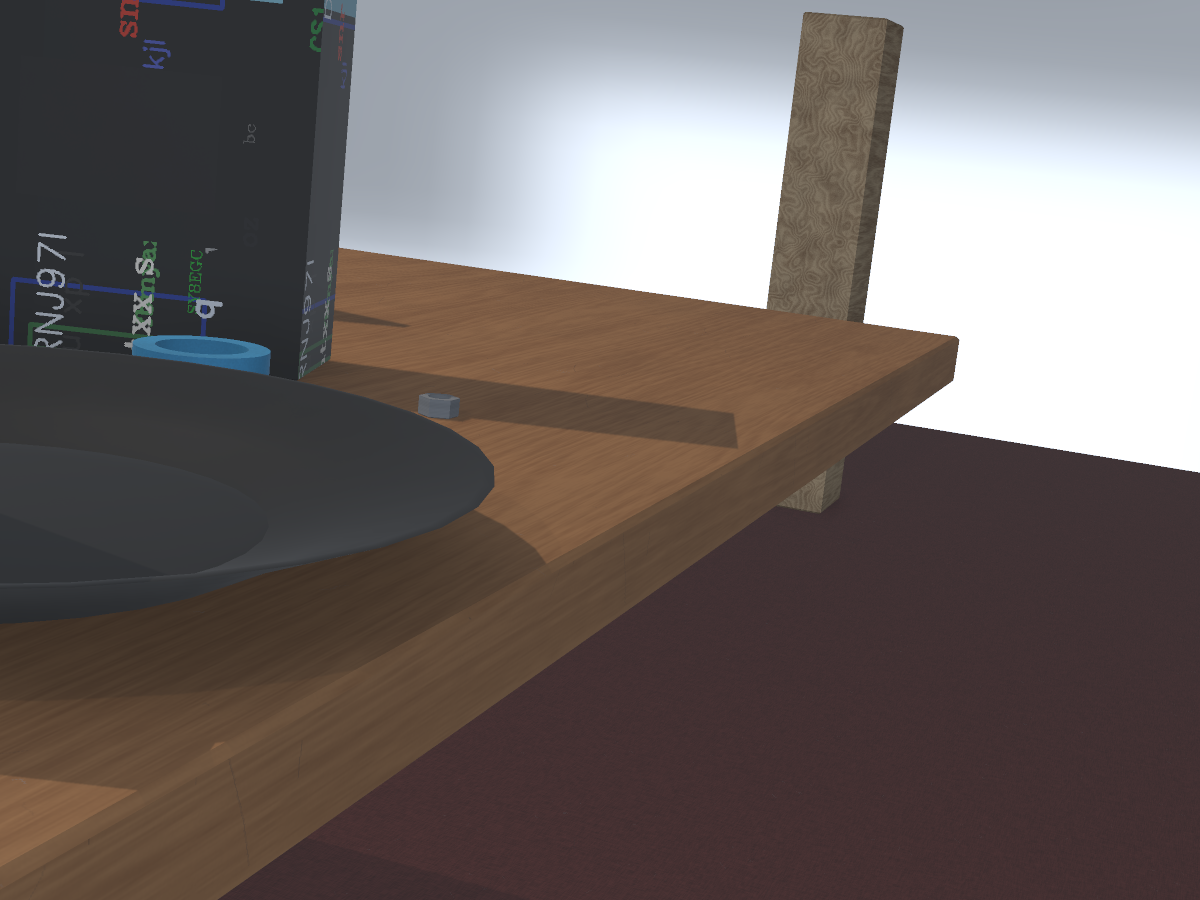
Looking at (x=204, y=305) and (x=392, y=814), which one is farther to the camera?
(x=392, y=814)

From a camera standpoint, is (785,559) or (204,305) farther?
(785,559)

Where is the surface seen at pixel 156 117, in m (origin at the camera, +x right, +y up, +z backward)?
(-0.166, 0.125, -0.624)

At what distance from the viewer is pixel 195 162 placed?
627mm

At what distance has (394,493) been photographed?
41.7cm

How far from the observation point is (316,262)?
2.131 ft

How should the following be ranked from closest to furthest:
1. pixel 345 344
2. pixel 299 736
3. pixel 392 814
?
1. pixel 299 736
2. pixel 345 344
3. pixel 392 814

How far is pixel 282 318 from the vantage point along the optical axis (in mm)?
636

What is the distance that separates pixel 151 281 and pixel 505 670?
301 mm

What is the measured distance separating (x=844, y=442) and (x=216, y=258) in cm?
29.1

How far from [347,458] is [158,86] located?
0.24 meters

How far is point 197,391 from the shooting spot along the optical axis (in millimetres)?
505

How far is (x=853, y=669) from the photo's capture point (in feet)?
8.44

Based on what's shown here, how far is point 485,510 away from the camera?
0.47 m

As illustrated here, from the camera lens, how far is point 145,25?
2.027 feet

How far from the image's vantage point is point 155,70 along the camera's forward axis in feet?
2.04

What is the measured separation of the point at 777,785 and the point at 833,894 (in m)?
0.29

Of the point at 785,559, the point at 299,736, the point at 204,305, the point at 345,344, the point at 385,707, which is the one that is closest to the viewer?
the point at 299,736

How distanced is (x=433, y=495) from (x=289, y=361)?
25.4cm

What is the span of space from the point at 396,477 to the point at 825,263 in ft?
10.36

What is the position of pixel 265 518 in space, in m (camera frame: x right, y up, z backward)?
(-0.085, -0.017, -0.422)

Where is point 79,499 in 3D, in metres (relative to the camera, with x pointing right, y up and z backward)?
(-0.132, -0.013, -0.421)

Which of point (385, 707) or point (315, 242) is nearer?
point (385, 707)
